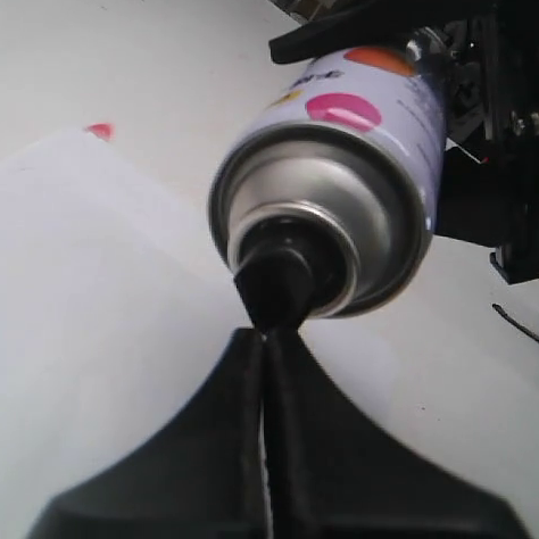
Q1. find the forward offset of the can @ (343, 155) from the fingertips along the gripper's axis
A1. About 3.6cm, forward only.

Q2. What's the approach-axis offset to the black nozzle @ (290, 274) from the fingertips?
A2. Roughly 1.5cm.

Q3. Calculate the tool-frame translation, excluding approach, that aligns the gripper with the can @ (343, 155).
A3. Shift 1.9cm to the right and 4.3cm up.

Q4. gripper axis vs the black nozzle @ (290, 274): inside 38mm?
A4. Yes.

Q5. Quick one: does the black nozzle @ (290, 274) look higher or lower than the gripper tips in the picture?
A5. In the picture, the black nozzle @ (290, 274) appears higher than the gripper tips.

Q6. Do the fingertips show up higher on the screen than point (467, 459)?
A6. Yes.

